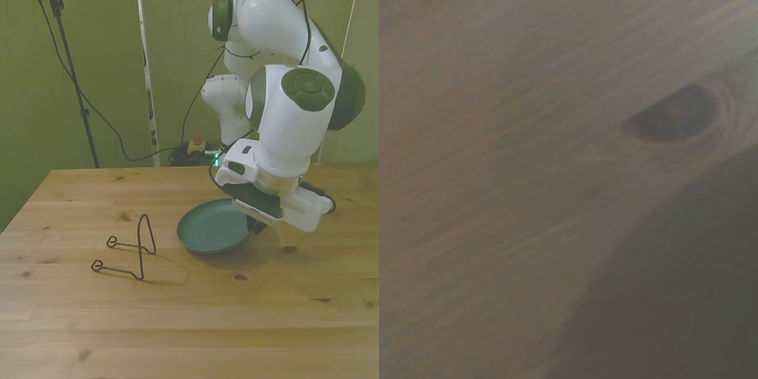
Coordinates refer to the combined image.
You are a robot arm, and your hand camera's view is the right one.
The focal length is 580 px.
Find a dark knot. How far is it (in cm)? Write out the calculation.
Pixel: (677, 114)
Opposite edges: (639, 139), (715, 97)
Size in the image = √((715 - 639)² + (139 - 97)²) = 87 px
Physical size ≈ 2.6 cm
Depth = focal length × physical size / size in the image = 580 × 2.6 / 87 = 17.3 cm
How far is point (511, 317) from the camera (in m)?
0.164
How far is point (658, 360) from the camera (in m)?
0.177
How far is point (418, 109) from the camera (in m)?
0.152
